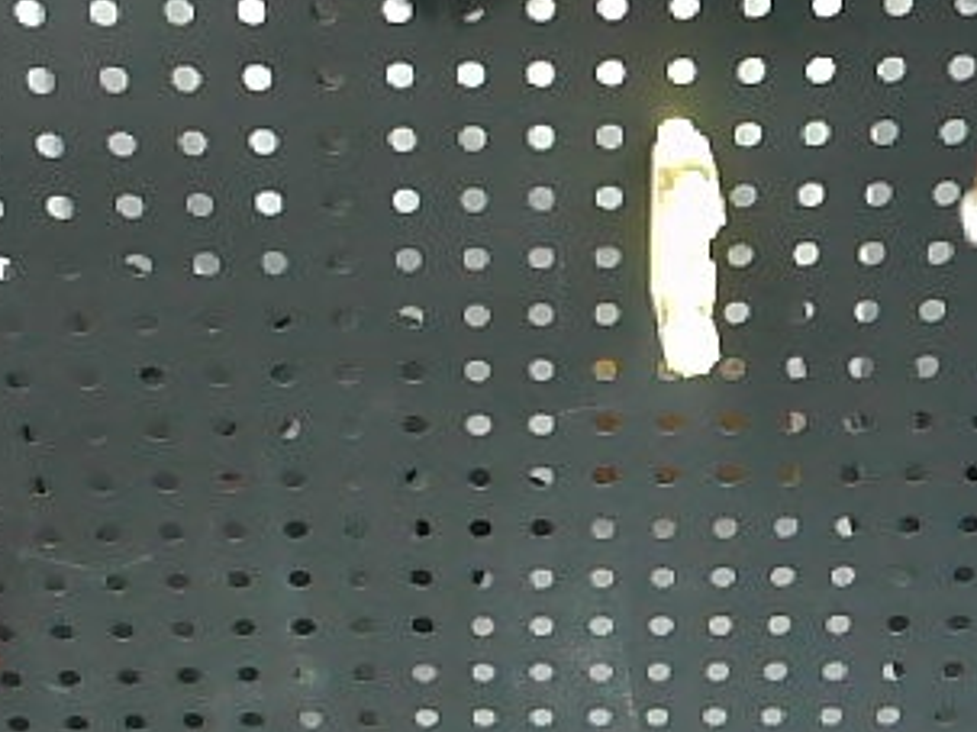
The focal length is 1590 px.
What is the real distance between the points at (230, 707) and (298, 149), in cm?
17.0
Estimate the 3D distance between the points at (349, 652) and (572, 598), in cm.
6.3
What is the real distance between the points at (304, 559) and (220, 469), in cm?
3.5
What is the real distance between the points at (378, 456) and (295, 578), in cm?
4.4
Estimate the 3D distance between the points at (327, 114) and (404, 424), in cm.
8.4
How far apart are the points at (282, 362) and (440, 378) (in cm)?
3.9
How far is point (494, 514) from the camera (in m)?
0.407
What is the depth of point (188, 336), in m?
0.383
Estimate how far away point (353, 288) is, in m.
0.380
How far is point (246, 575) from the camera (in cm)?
41.5
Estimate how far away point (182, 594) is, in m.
0.417
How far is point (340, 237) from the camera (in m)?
0.373
